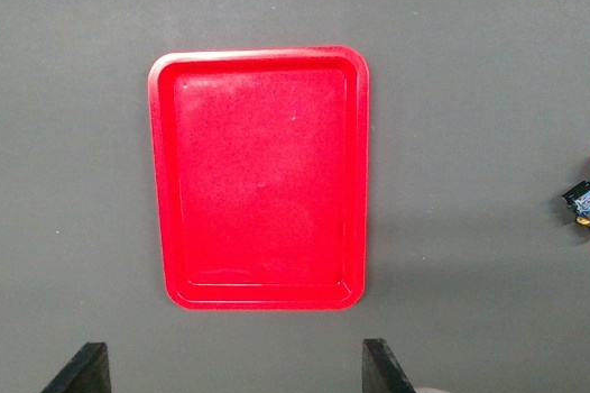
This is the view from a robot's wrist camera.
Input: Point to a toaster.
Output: no toaster visible
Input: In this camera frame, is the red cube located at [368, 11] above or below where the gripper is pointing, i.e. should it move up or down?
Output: no red cube visible
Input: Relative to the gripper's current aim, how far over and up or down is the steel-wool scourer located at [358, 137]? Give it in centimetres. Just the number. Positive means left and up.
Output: can't see any steel-wool scourer
Input: How far must the end effector travel sideways and vertically to aim directly at the red tray located at [258, 176]? Give it in centimetres. Just the number. Count left and up as positive.
Output: (+0, +6)
